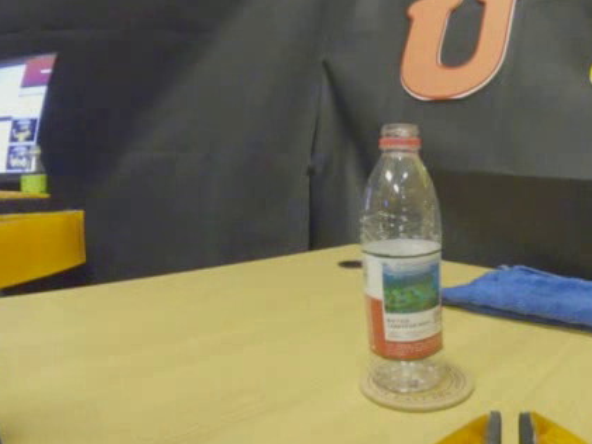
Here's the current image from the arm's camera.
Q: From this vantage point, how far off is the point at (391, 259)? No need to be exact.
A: ~33 centimeters
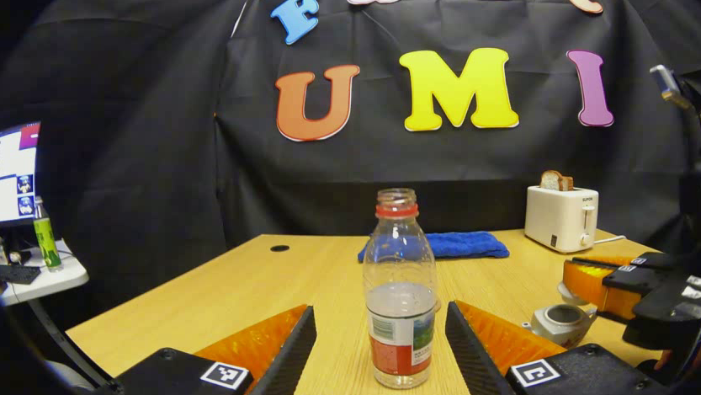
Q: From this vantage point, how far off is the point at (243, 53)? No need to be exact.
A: ~82 centimeters
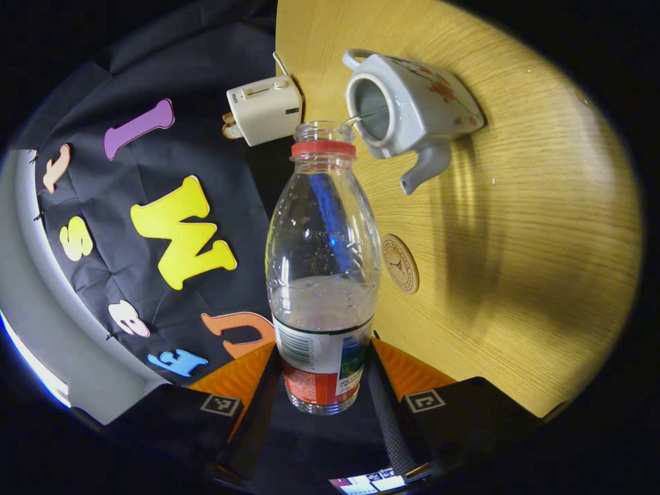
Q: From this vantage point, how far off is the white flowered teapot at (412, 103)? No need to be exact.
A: ~8 centimeters
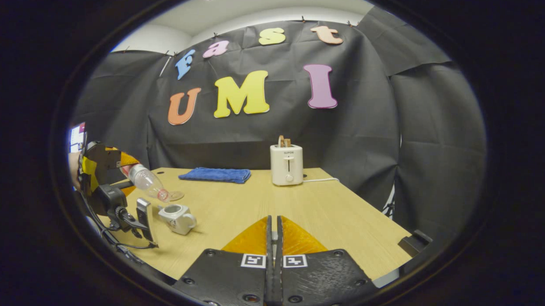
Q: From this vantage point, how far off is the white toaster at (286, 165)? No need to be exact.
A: ~56 centimeters
